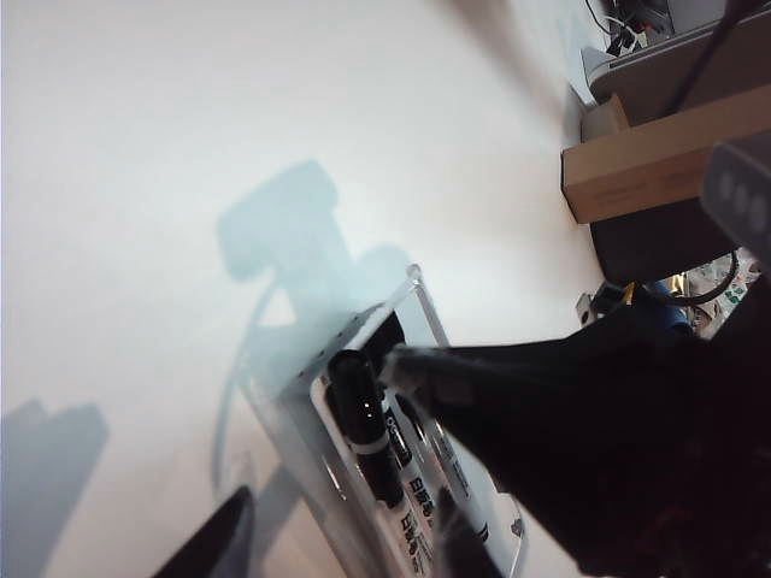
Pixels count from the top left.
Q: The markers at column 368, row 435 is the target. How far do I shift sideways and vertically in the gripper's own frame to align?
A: left 0.001 meters, then down 0.056 meters
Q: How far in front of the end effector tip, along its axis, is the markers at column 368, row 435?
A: 0.076 meters
